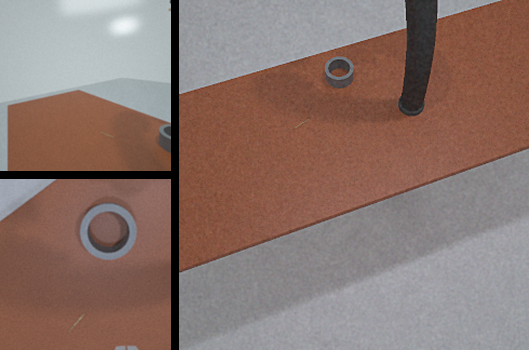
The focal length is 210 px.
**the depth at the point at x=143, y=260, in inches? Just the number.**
17.2

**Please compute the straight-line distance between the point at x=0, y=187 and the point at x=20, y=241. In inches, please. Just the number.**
38.0

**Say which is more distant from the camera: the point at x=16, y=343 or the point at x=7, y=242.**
point at x=16, y=343

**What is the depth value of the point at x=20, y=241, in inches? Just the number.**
17.7

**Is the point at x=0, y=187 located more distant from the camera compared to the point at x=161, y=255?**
yep

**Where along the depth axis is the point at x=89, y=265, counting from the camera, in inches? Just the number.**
17.8

